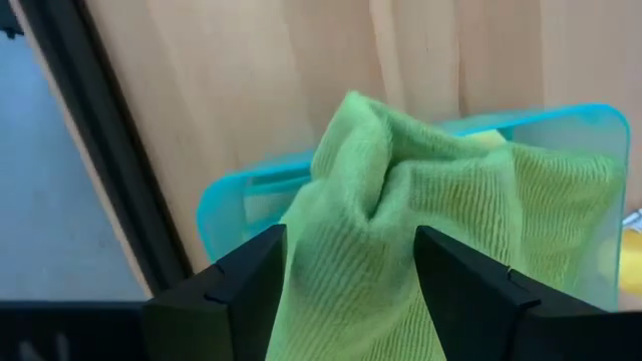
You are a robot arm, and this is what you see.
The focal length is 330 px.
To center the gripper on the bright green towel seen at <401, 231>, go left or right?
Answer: Right
